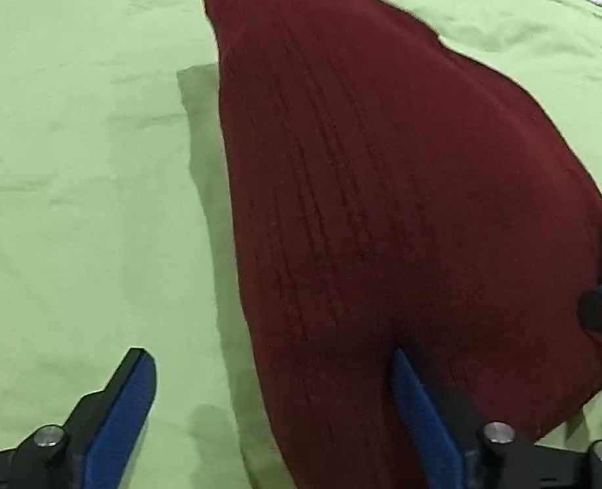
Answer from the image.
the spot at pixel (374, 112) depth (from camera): 13.0 centimetres.
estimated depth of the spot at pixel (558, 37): 36.0 centimetres.
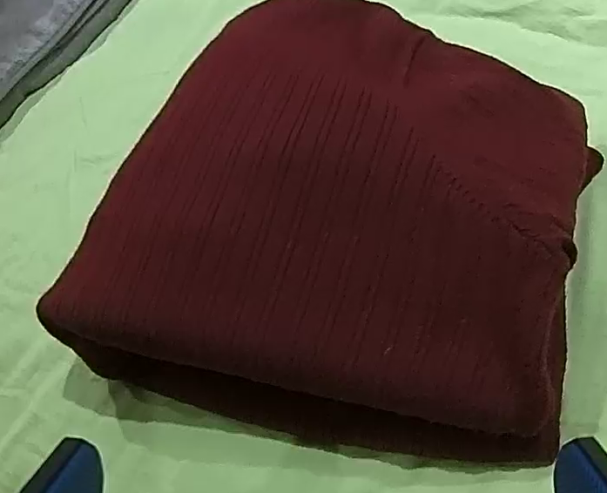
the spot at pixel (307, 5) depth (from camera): 31.7 centimetres.
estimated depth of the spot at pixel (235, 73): 26.8 centimetres.
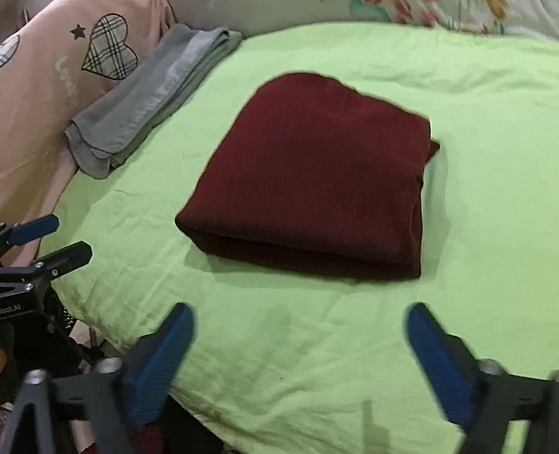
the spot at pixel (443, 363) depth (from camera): 7.4 centimetres.
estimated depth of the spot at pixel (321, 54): 48.7 centimetres.
